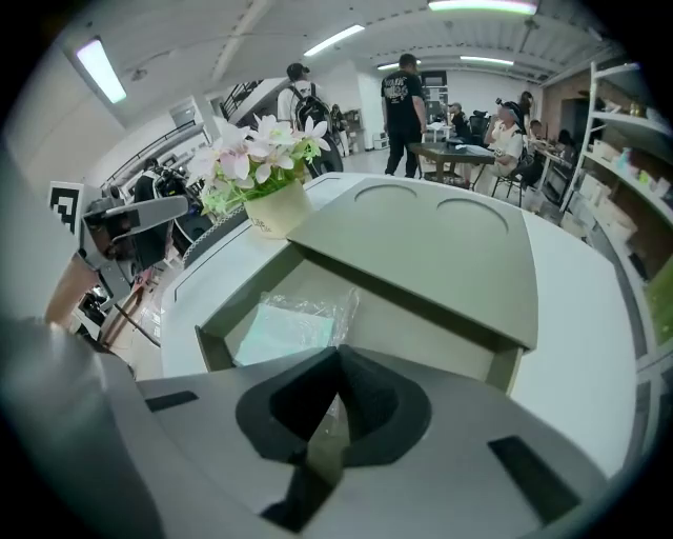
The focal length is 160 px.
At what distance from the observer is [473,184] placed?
3.664 ft

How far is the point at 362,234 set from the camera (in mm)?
148

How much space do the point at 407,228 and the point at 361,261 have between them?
5.9cm

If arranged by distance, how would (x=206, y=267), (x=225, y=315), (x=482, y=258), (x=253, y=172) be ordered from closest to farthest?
(x=482, y=258)
(x=225, y=315)
(x=253, y=172)
(x=206, y=267)

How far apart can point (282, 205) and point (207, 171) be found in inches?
4.52

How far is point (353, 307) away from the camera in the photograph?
145mm

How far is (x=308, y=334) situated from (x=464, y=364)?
0.13 meters

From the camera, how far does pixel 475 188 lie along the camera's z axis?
3.829ft

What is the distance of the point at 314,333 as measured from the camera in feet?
0.44

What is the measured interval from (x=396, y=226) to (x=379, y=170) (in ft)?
10.95

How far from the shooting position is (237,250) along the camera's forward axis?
286 mm

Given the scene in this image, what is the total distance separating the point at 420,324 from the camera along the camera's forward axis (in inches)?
4.78

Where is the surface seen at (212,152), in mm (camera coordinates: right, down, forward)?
(-155, -147, 142)

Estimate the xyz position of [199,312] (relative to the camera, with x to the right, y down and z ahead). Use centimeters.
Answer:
(-21.3, 6.7, 19.8)

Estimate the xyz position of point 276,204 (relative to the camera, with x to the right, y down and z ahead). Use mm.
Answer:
(-92, -98, 225)

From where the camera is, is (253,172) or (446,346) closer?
(446,346)

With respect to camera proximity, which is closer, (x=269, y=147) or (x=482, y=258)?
(x=482, y=258)

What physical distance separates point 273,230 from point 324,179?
29.3 cm

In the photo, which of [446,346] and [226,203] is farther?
[226,203]

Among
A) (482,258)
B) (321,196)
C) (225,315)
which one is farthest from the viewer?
(321,196)

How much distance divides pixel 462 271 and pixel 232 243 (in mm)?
385

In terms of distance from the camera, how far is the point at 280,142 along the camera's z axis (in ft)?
0.52

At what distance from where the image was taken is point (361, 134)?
12.059 feet
